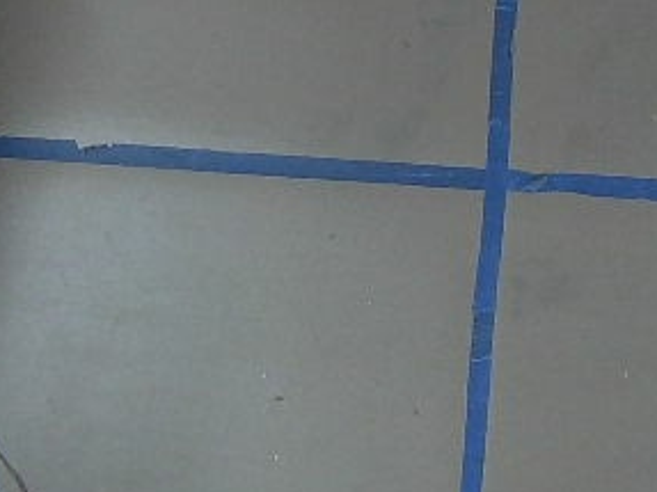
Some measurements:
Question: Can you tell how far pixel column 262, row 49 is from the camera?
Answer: 48.6 centimeters from the camera.

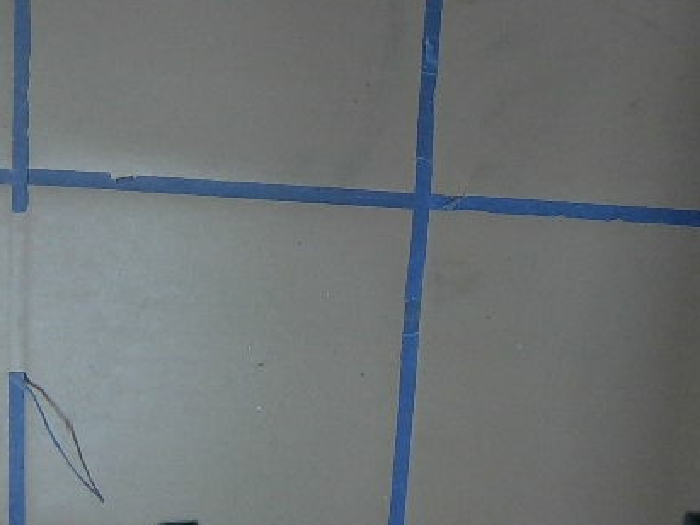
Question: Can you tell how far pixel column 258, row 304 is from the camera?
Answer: 50.1 centimeters from the camera.

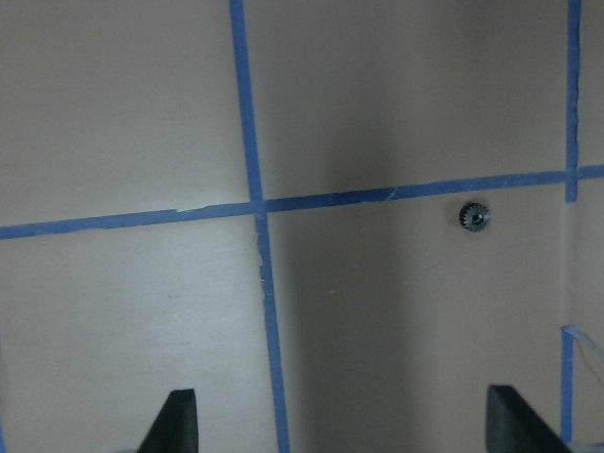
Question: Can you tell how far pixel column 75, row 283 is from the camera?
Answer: 36.8 centimeters from the camera.

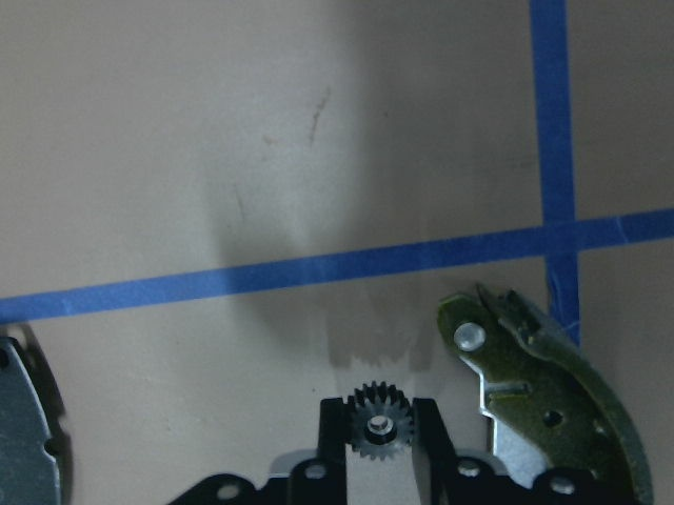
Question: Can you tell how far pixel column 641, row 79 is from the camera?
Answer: 14.2 centimeters from the camera.

